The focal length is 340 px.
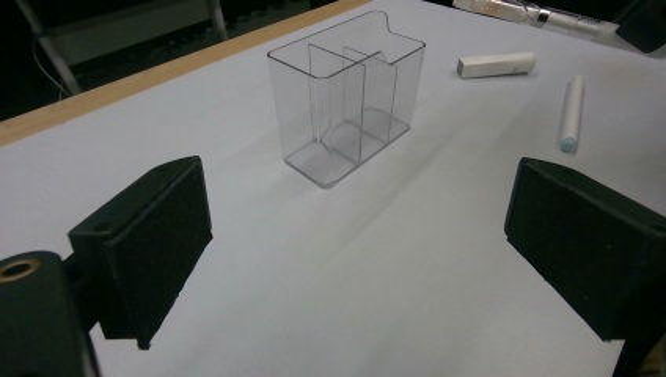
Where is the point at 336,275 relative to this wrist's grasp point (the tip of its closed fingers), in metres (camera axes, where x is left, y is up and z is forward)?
(0.007, -0.058, 0.122)

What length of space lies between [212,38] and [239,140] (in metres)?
2.089

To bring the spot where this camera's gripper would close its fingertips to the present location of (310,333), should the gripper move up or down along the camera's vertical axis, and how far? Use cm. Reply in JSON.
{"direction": "down", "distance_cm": 8.6}

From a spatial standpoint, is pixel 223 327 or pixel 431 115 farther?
pixel 431 115

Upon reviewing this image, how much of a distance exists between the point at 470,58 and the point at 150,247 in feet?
1.440

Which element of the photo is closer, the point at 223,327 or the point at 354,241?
the point at 223,327

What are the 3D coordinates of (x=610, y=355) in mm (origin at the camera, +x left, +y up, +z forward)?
(-159, -96, 194)

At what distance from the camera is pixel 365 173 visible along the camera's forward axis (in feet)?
1.003

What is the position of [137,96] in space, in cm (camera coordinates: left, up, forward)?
(23.8, 11.2, 41.3)

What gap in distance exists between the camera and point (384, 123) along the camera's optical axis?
0.304 meters

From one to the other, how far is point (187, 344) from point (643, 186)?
372 mm

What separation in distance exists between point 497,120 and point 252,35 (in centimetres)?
42.4

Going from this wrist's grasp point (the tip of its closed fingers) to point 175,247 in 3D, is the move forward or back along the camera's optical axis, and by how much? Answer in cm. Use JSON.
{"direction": "back", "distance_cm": 3.6}

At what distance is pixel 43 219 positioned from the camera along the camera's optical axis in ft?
0.906

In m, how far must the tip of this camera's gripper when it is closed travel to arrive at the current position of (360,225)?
0.155

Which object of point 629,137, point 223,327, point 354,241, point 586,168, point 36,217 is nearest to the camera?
point 223,327

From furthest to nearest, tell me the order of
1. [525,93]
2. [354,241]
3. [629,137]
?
[525,93]
[629,137]
[354,241]

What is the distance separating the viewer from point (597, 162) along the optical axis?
1.013 feet

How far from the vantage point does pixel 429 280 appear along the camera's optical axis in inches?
9.04

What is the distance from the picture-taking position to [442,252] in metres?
0.245

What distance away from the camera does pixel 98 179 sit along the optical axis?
0.308m

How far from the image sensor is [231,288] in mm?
228

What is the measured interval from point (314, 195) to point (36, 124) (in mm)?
364

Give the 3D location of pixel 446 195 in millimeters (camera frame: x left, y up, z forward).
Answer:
(-95, -6, 284)

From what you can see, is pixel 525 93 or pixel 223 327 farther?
pixel 525 93

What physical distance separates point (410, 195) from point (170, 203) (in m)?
0.235

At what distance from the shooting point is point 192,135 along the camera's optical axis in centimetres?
35.3
